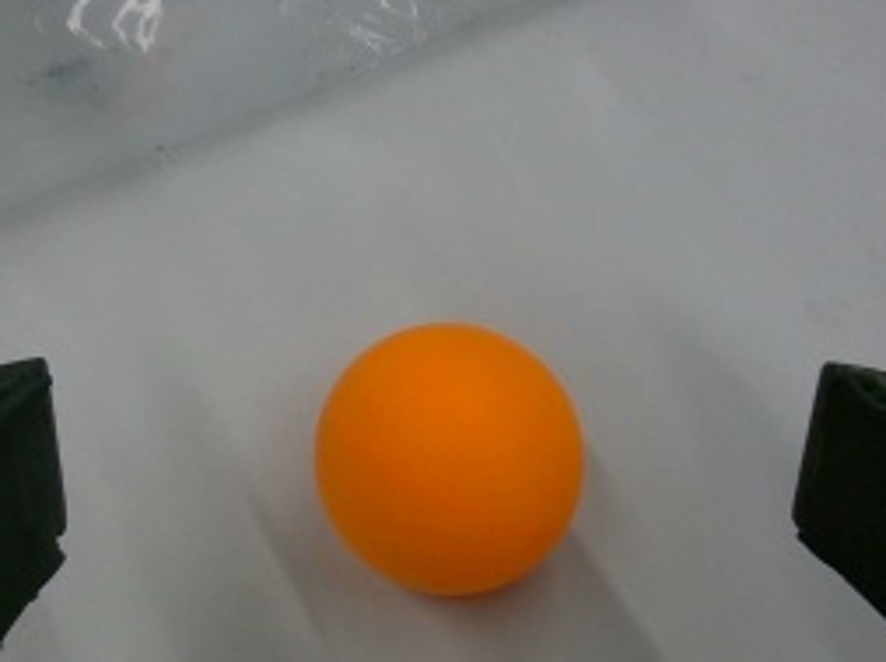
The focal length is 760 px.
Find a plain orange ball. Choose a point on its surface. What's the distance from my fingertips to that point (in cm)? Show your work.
Where the fingertips would meet: at (422, 396), depth ≈ 11.2 cm
Plain orange ball: at (453, 457), depth ≈ 9.7 cm
Ahead = object depth - fingertip depth = 9.7 - 11.2 = -1.5 cm
Right of the fingertips ≈ 0.3 cm
Down from the fingertips ≈ 0.7 cm
Total distance = √(ahead² + right² + down²) = √((-1.5)² + 0.3² + 0.7²) = 1.7 cm
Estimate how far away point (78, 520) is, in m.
0.126
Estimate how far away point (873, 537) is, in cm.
7.8
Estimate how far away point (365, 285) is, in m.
0.149
